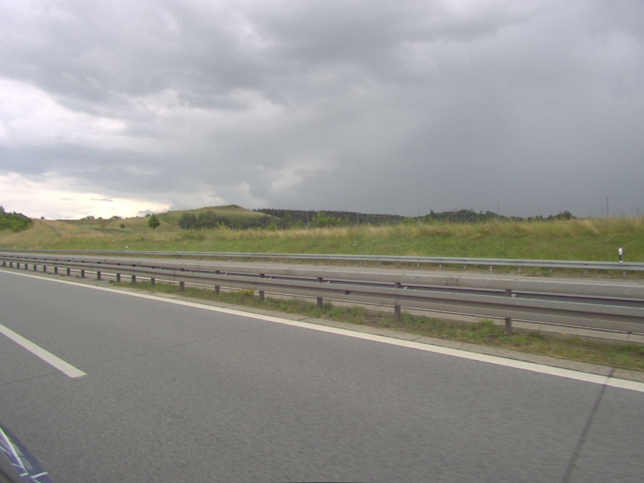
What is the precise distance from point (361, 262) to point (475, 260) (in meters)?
7.77

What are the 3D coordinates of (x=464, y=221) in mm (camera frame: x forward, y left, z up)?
(24519, -8735, 1152)

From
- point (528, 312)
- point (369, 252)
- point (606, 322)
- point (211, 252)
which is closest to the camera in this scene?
point (606, 322)

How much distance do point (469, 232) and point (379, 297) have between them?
60.3ft

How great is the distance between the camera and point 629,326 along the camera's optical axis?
5099 mm

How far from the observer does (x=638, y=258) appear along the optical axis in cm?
1728

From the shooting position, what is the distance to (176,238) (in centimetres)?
4663

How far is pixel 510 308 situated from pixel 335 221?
36220 mm

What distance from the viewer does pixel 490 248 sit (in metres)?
22.0

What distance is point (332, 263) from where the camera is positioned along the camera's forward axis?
27028mm

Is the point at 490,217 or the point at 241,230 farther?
the point at 241,230

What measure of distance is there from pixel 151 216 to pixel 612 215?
6196cm

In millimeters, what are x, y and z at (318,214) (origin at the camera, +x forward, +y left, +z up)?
(42972, 362, 2800)

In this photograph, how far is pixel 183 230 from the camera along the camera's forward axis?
1846 inches

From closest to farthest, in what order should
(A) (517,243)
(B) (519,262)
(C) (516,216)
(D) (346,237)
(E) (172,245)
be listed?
(B) (519,262)
(A) (517,243)
(C) (516,216)
(D) (346,237)
(E) (172,245)

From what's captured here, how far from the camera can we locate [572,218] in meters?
23.5

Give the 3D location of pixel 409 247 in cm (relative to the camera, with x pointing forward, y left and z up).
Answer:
(2526, -551, -37)

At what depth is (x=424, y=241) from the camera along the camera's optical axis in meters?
25.2

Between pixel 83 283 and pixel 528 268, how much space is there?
19801 mm

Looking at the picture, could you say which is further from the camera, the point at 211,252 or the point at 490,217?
the point at 211,252

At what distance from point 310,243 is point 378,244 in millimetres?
6230

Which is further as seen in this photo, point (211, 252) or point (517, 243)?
point (211, 252)

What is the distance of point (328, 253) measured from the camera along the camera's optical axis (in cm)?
2903
